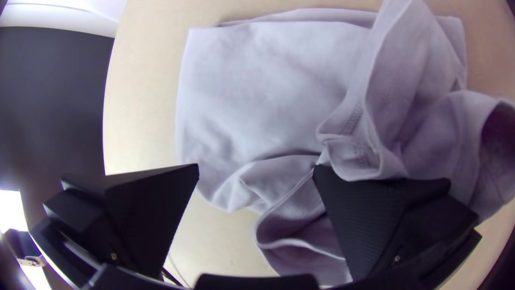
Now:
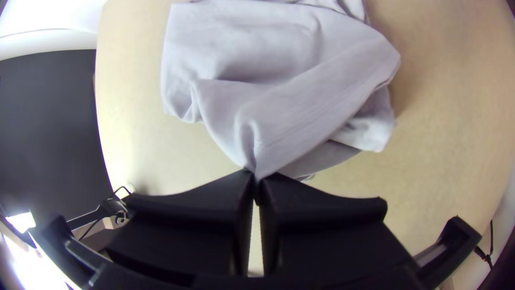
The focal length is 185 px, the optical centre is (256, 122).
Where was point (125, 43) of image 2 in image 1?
[145, 49]
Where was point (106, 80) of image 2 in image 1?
[117, 86]
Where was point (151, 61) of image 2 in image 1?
[174, 87]
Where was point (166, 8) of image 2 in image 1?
[206, 17]
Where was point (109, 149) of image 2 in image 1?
[111, 162]
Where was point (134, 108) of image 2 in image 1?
[144, 137]
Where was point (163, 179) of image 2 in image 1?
hidden
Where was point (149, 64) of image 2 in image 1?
[172, 90]
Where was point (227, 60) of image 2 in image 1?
[306, 141]
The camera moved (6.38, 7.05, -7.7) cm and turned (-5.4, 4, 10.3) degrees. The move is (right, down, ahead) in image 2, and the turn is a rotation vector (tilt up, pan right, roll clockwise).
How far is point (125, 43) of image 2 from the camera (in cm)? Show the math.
Same point in image 1: (145, 49)
Lens distortion: too large to triangulate
Depth by eye: about 33.8 cm
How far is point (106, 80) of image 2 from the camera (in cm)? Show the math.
Same point in image 1: (117, 86)
Lens distortion: too large to triangulate
Depth by eye: about 40.7 cm
